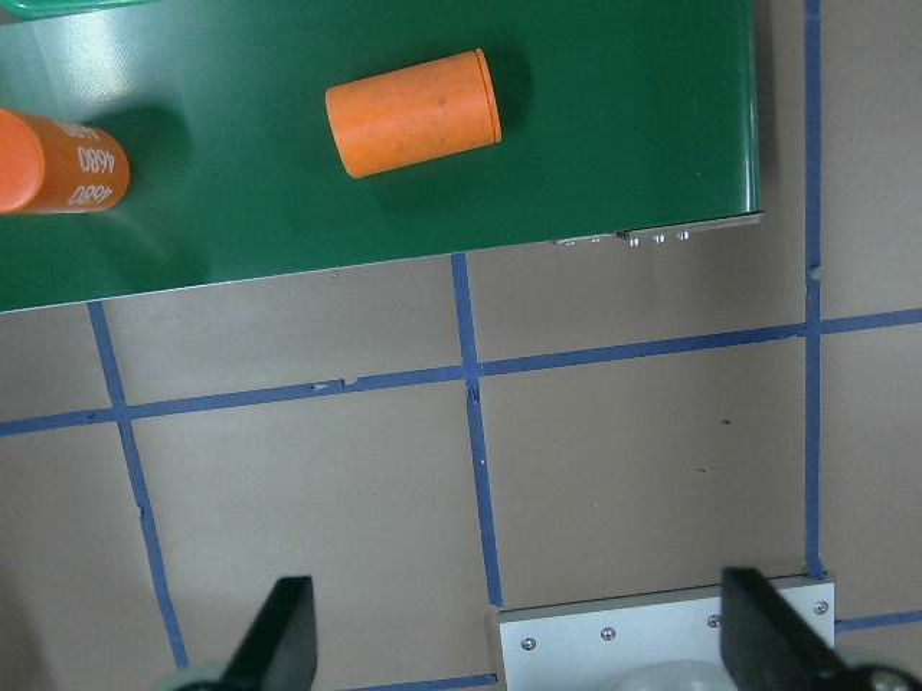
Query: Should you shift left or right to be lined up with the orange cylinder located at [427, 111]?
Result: left
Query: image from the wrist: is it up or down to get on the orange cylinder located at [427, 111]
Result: up
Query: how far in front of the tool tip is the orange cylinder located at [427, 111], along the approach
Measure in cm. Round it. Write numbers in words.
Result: nineteen centimetres
